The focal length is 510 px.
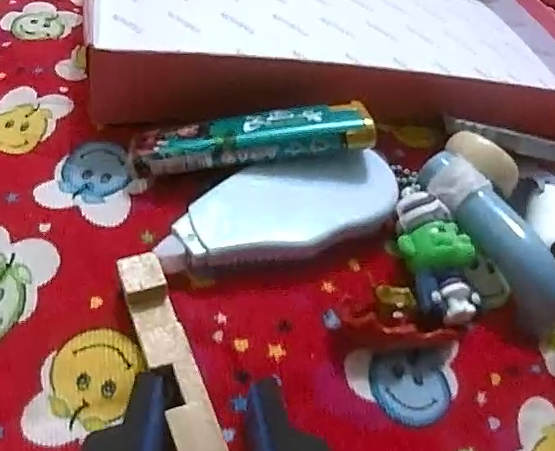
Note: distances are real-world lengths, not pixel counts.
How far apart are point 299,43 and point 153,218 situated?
0.412ft

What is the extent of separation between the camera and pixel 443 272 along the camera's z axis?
0.15 m

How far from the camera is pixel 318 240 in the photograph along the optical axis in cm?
14.8

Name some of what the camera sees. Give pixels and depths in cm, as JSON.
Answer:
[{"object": "pale wooden block", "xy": [175, 353], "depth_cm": 12.4}, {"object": "blue tube", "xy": [502, 236], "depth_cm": 15.0}, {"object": "green lighter", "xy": [264, 137], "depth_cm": 15.8}, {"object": "blue correction tape", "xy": [281, 219], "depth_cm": 14.9}]

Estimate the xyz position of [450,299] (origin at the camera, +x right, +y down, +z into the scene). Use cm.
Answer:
(5.3, 2.2, 14.7)

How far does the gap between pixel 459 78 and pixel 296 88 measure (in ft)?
0.22

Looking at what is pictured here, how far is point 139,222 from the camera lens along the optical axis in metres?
0.15

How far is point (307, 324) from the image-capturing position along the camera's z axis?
142 mm

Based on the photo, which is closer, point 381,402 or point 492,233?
point 381,402

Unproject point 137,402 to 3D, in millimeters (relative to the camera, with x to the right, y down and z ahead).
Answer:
(-30, 39, 102)

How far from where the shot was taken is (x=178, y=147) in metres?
0.15

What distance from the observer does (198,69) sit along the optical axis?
0.16 meters

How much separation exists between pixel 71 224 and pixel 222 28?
0.13 m

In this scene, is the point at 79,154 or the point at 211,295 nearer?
the point at 211,295

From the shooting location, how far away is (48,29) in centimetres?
20.9

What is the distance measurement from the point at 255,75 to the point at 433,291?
0.09 m

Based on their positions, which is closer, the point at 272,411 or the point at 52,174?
the point at 272,411

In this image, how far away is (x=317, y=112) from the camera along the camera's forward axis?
166 mm
